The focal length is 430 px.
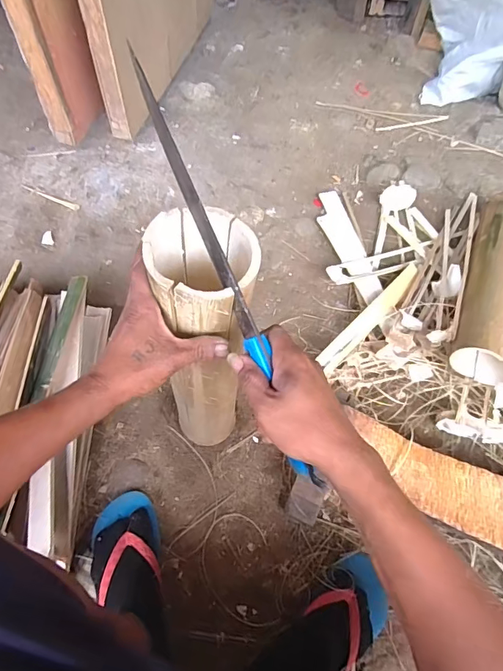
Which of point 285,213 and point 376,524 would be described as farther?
point 285,213

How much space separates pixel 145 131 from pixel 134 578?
3.369ft

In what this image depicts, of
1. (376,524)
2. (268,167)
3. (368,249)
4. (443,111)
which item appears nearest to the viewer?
(376,524)

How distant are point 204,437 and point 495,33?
125.0 centimetres

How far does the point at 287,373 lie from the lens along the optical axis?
0.348m

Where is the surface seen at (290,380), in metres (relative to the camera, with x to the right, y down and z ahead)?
(0.030, 0.036, 0.341)

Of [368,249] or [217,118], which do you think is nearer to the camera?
[368,249]

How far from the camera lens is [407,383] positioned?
2.826ft

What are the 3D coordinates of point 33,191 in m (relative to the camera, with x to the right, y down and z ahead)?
(-0.534, -0.351, 1.049)

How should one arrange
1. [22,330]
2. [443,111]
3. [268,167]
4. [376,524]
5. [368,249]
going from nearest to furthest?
[376,524] < [22,330] < [368,249] < [268,167] < [443,111]

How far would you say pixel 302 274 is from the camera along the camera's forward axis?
1.014 m

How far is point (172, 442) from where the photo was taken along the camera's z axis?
78.5cm

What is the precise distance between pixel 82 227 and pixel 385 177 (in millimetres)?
781

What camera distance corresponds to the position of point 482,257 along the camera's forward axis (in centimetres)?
89.3

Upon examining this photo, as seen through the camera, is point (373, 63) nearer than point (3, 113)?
No

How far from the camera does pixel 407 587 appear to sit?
0.285 metres

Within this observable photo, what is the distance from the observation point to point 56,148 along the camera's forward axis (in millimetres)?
1135

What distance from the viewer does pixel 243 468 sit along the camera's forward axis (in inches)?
30.45

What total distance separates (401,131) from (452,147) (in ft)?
0.506

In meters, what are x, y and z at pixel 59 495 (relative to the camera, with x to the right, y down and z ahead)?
(-0.290, 0.241, 0.639)

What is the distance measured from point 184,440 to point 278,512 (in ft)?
0.686

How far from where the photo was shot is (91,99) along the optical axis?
3.477 ft

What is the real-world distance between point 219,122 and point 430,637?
126.1 cm
